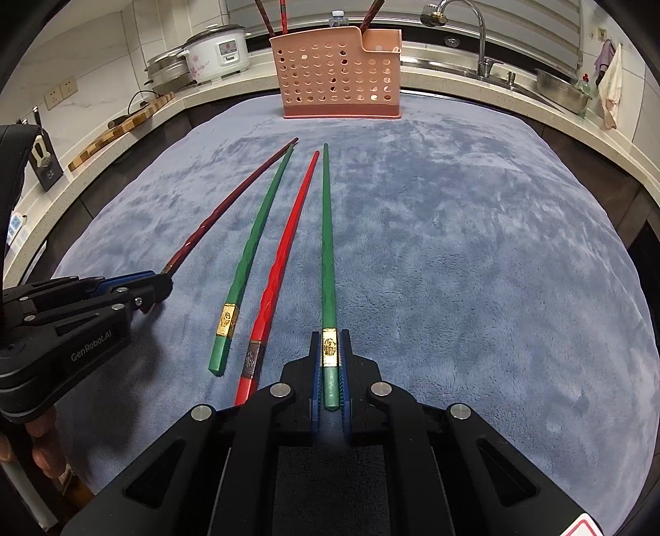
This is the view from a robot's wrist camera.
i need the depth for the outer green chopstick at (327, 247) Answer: 15.5 cm
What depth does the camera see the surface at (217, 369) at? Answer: 11.2 cm
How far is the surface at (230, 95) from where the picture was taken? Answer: 51.8 cm
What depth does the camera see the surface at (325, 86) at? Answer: 28.8 cm
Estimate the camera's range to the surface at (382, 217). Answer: 16.9 cm
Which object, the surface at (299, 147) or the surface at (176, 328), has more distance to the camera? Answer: The surface at (299, 147)
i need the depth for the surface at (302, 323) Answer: 12.8 cm
